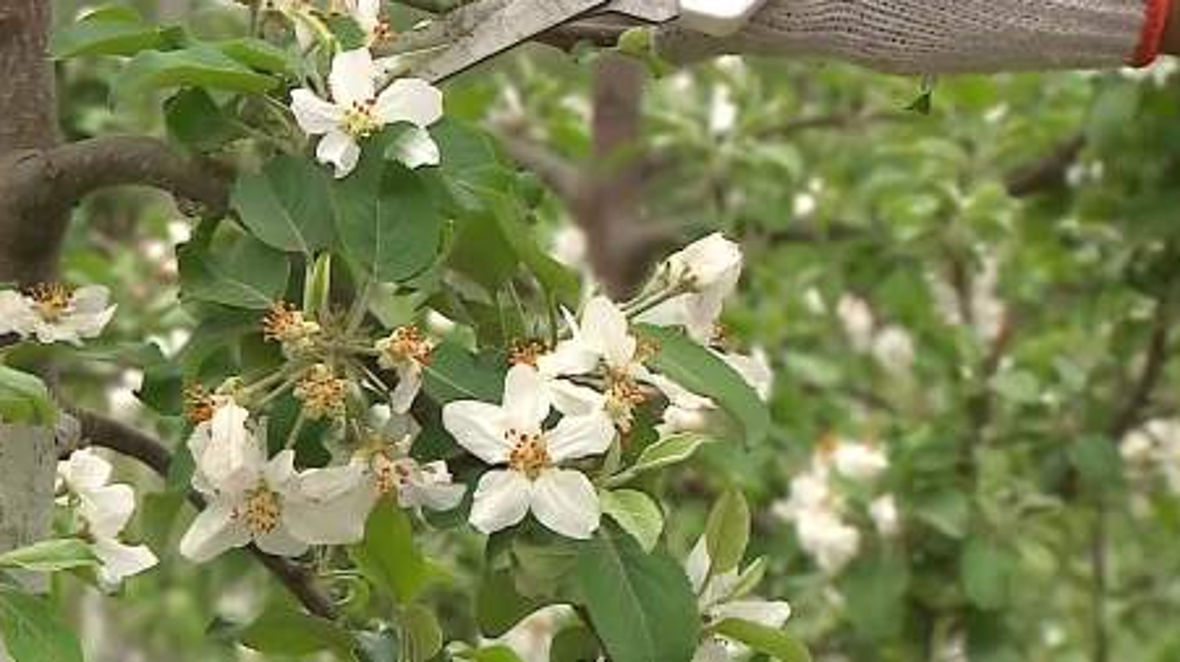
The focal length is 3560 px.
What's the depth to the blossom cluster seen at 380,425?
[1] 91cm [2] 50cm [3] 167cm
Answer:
1
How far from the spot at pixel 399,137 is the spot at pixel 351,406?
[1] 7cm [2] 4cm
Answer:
1
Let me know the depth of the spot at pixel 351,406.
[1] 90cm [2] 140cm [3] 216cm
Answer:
1
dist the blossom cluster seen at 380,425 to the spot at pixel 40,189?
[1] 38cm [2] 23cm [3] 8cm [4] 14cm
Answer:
4
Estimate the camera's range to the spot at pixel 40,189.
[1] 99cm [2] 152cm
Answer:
1
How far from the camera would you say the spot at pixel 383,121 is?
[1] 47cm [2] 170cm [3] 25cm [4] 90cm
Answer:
4
